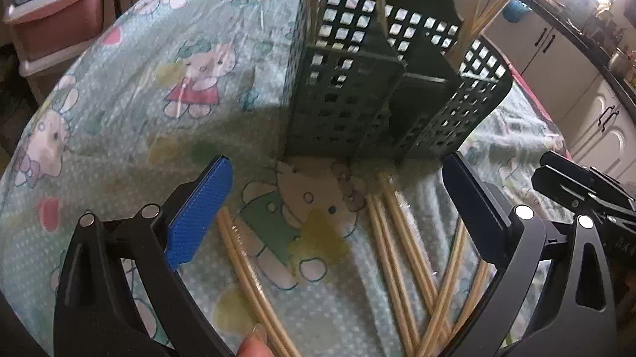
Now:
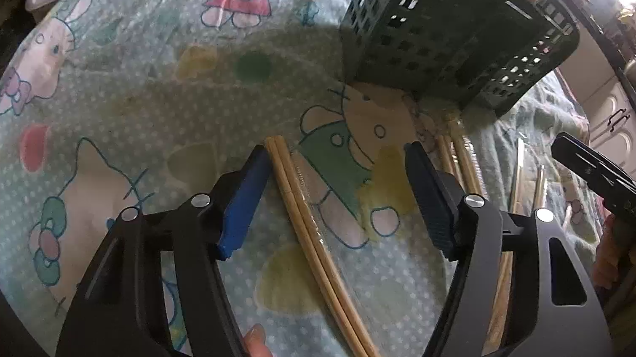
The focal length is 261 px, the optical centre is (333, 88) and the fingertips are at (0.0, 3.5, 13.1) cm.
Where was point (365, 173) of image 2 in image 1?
[295, 232]
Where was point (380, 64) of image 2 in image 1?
[305, 141]
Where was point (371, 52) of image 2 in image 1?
[294, 133]
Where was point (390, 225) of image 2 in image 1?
[318, 273]
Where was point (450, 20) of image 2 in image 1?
[354, 101]
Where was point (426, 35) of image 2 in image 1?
[336, 116]
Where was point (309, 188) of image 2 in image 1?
[248, 246]
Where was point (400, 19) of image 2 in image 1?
[308, 107]
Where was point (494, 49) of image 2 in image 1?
[413, 112]
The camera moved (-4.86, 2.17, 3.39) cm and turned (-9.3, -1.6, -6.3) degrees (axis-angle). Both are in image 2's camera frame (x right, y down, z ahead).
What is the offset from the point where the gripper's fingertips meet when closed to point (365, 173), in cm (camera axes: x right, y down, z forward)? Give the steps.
In image 1: (295, 232)
Lens distortion: too large to triangulate
Depth ≈ 13.7 cm
Right of the camera ≈ 1.8 cm
Down from the camera ≈ 4.7 cm
Offset = (right, down, depth) - fingertips = (1.8, 4.7, 13.7) - (0.0, 3.5, 13.1) = (1.8, 1.2, 0.6) cm
Would the fingertips close on that exact spot? maybe
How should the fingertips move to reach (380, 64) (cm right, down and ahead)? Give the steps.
In image 1: (305, 141)
Lens distortion: small
With the camera's turn undone = (305, 141) rotated by (9.3, 1.6, 6.3) degrees = (310, 95)
Disparity in x = 310 - 380 = -70 px
Pixels from centre = 310 - 333 = -23 px
Depth = (focal length · move right - pixels from centre · move ahead) / disparity = (261 · (-4.86) - (-23) · 3.39) / (-70) = (-1268.46 - (-77.97)) / (-70) = -1190.49 / (-70) = 17.0 cm
Right of the camera = (x - centre x) · depth / focal length = (380 - 333) · 17.0 / 261 = 3.1 cm
Down from the camera = (y - centre y) · depth / focal length = (64 - 88) · 17.0 / 261 = -1.6 cm
Offset = (right, down, depth) - fingertips = (3.1, -1.6, 17.0) - (0.0, 3.5, 13.1) = (3.1, -5.1, 3.9) cm
Would the fingertips close on that exact spot? no
